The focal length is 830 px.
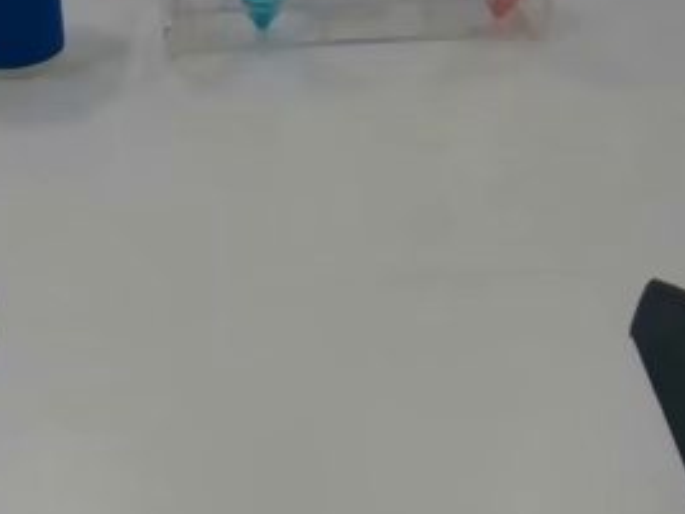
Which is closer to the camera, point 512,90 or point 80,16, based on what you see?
point 512,90

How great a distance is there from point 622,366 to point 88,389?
199mm

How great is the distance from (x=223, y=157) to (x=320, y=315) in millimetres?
132

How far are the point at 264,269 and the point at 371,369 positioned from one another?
0.240ft

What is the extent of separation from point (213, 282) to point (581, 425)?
0.510 ft

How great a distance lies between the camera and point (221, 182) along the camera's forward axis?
40.9 cm

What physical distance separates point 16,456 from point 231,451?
75 mm

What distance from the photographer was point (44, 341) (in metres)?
0.316

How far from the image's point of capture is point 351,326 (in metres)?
0.329

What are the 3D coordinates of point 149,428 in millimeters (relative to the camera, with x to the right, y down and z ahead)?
(-69, 61, 283)

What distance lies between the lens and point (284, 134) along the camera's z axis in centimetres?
44.6

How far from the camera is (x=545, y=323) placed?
33.5 cm

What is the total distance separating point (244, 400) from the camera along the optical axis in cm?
29.6

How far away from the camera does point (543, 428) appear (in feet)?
0.957

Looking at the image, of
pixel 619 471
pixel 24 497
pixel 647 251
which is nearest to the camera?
pixel 24 497

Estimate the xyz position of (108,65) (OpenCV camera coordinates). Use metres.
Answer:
(-0.146, -0.118, 0.509)

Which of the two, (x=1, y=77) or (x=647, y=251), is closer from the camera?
(x=647, y=251)

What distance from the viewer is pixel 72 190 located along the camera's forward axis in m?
0.400

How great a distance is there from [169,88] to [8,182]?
0.401ft

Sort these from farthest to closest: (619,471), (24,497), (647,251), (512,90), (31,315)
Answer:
(512,90) → (647,251) → (31,315) → (619,471) → (24,497)

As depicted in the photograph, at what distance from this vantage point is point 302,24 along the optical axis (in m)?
0.532

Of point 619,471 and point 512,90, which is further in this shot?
point 512,90

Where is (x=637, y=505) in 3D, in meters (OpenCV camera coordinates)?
(0.093, 0.079, 0.268)
